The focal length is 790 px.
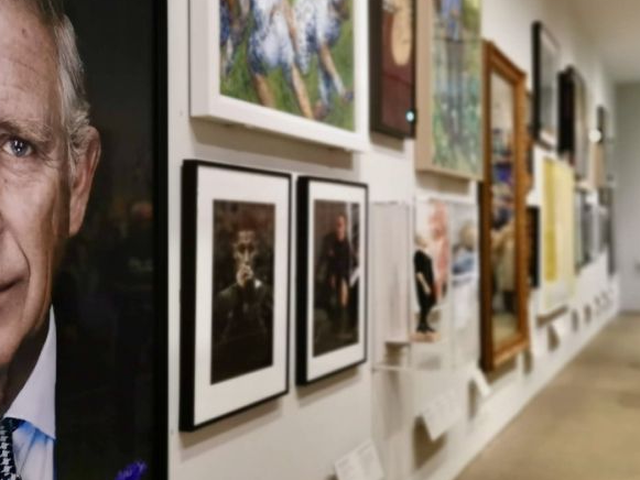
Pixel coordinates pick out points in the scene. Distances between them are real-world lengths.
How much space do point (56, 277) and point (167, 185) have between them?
533 mm

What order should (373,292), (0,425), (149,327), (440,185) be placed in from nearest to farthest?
(0,425) → (149,327) → (373,292) → (440,185)

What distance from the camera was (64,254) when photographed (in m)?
2.03

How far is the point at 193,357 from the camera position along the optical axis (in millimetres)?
2551

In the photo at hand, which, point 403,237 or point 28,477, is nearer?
point 28,477

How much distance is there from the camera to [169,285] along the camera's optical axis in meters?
2.49

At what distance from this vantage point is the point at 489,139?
6327mm

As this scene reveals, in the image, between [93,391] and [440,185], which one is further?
[440,185]

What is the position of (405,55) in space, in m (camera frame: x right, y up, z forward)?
(0.49, 1.05, 4.46)

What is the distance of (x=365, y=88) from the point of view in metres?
3.92

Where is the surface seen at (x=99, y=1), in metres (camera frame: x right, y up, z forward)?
(-0.60, 0.65, 2.13)

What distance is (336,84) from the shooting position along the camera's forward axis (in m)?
3.54

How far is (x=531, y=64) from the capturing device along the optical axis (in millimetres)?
8393

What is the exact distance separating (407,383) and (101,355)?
9.02 ft

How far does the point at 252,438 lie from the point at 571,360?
8.92m

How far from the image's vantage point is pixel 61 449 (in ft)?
6.65

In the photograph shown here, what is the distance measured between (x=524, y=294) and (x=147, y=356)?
18.5ft

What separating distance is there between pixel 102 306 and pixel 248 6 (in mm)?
1262

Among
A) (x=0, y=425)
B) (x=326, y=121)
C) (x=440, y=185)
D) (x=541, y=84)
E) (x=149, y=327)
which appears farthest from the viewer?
(x=541, y=84)

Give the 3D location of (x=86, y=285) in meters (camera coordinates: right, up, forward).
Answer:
(-0.62, -0.12, 2.10)

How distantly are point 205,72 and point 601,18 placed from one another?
11.8 m

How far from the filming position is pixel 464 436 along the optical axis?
233 inches

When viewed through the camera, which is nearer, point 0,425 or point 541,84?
point 0,425
